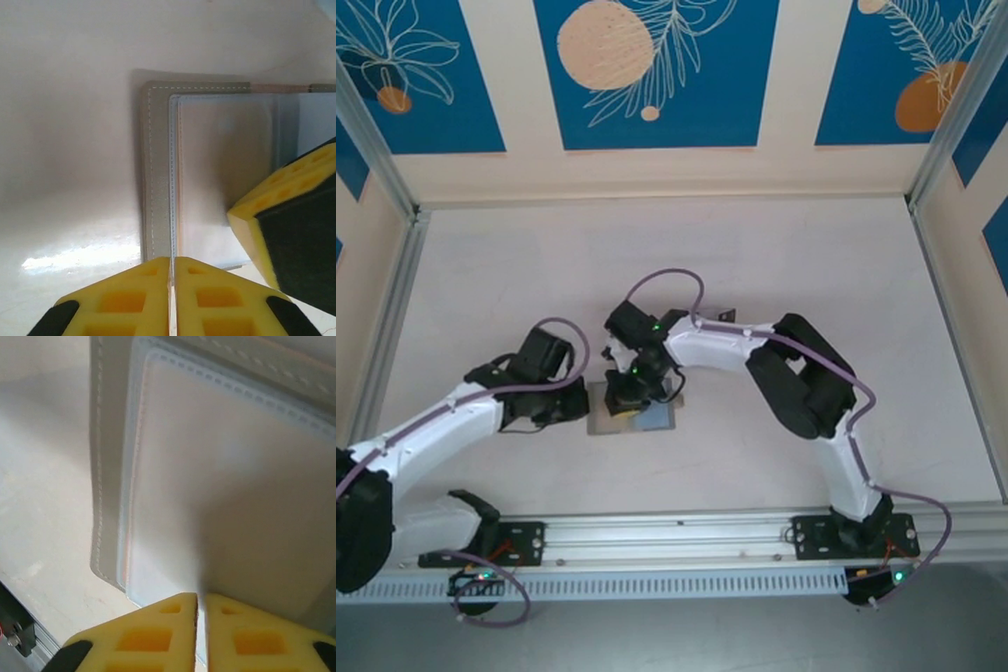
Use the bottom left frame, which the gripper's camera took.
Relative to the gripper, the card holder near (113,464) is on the left.
